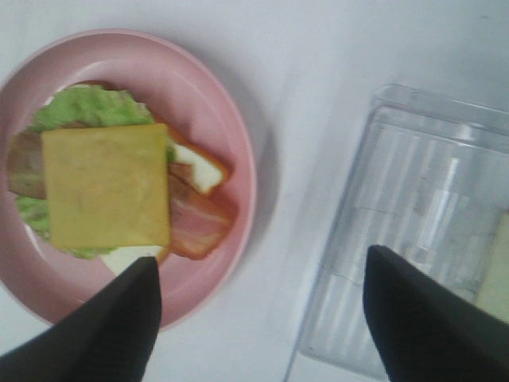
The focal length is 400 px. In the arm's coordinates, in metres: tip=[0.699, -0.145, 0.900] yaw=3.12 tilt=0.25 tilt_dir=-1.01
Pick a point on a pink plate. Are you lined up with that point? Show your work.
Pink plate: pixel (52, 282)
Where the gripper would land: (280, 184)
Offset right in the picture ≈ -0.166 m
Offset up in the picture ≈ -0.077 m
Picture right, in the arm's axes = (cos(yaw), sin(yaw)) = (cos(3.12), sin(3.12)) = (-1.000, 0.022)
Picture up, in the arm's axes = (-sin(yaw), cos(yaw)) = (-0.022, -1.000)
Move = offset right × picture right + offset up × picture up = -0.166 × (-1.000, 0.022) + (-0.077) × (-0.022, -1.000) = (0.168, 0.073) m
Target = tip + move = (0.699, -0.145) + (0.168, 0.073) = (0.867, -0.072) m
Length of the move = √(0.168² + 0.073²) = 0.183 m
Lined up (within 0.02 m)? 0.183 ≥ 0.02, so no
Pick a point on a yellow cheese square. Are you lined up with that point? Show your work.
Yellow cheese square: pixel (105, 173)
Where the gripper would land: (280, 184)
Offset right in the picture ≈ -0.111 m
Offset up in the picture ≈ 0.011 m
Picture right, in the arm's axes = (cos(yaw), sin(yaw)) = (cos(3.12), sin(3.12)) = (-1.000, 0.022)
Picture up, in the arm's axes = (-sin(yaw), cos(yaw)) = (-0.022, -1.000)
Move = offset right × picture right + offset up × picture up = -0.111 × (-1.000, 0.022) + 0.011 × (-0.022, -1.000) = (0.111, -0.013) m
Target = tip + move = (0.699, -0.145) + (0.111, -0.013) = (0.810, -0.158) m
Length of the move = √(0.111² + (-0.013)²) = 0.112 m
Lined up (within 0.02 m)? 0.112 ≥ 0.02, so no
